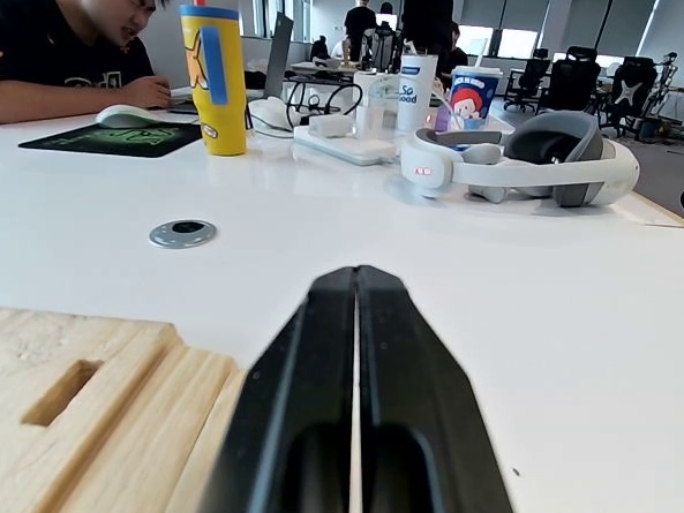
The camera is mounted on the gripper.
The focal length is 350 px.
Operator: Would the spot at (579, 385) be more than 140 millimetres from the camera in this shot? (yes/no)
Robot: yes
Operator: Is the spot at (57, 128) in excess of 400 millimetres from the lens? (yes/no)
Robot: yes
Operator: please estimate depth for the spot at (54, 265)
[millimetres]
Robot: 280 millimetres
